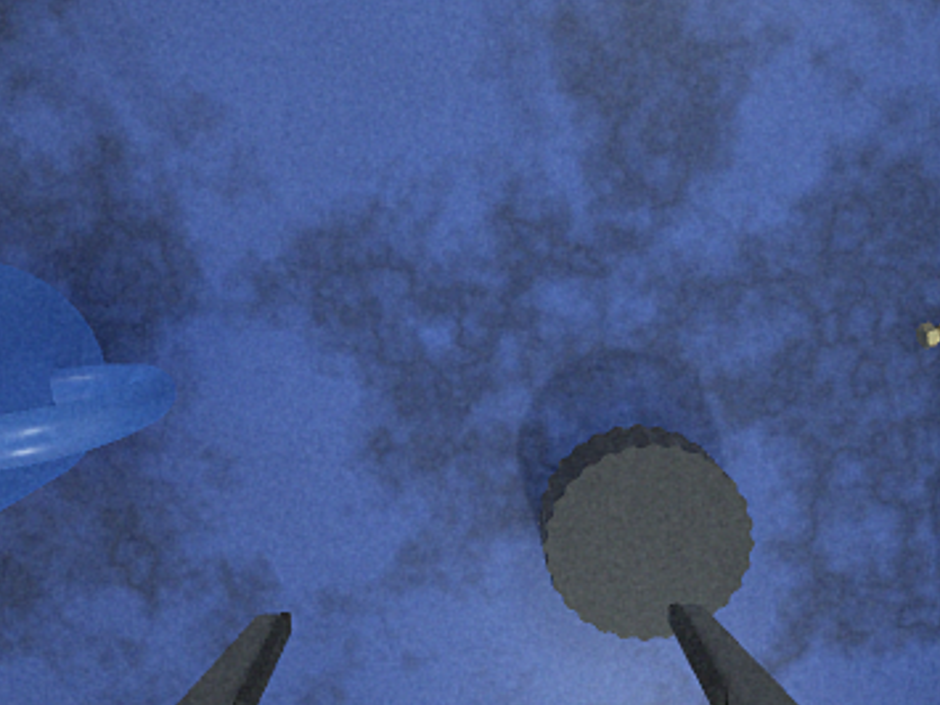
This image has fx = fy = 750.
how far forward along the tool axis is the cap at (642, 531) relative to the finger tips
Report lengths in cm. Answer in a sentence. -> It's 5.7 cm.
how far forward along the tool axis is point (830, 290) relative to the finger tips
Report lengths in cm. Answer in a sentence. -> It's 7.6 cm.
how far forward along the tool axis is point (340, 107) relative to the finger tips
Report lengths in cm. Answer in a sentence. -> It's 7.6 cm.
how far forward along the tool axis is point (814, 377) relative to the finger tips
Report lengths in cm. Answer in a sentence. -> It's 7.6 cm.
side-to-side offset of point (830, 290) from fingertips
Report lengths in cm. Tell me briefly. -> 9.8 cm to the right.
